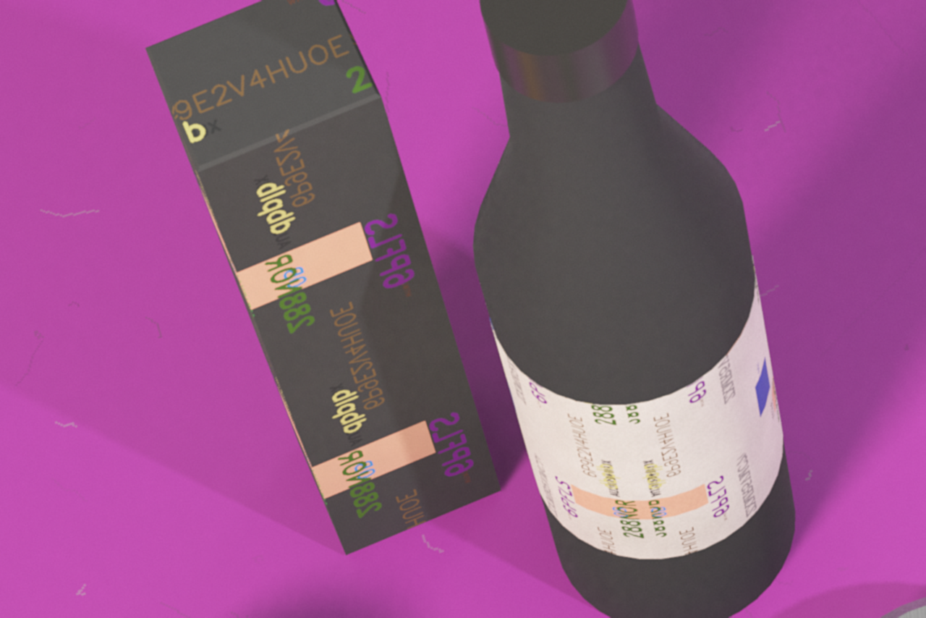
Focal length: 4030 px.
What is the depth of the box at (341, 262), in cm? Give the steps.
True size ≈ 4.3 cm
Edges: (243, 301), (422, 231)
Apparent size = √((422 − 243)² + (301 − 231)²) = 192 px
Distance = focal length × true size ÷ apparent size = 4030 × 4.3 ÷ 192 = 90.3 cm
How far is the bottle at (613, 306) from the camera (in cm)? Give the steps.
True size ≈ 5.9 cm
Edges: (493, 327), (756, 282)
Apparent size = √((756 − 493)² + (327 − 282)²) = 267 px
Distance = focal length × true size ÷ apparent size = 4030 × 5.9 ÷ 267 = 89.1 cm
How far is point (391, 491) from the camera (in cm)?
98.8
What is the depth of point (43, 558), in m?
1.018
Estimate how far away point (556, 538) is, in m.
0.975
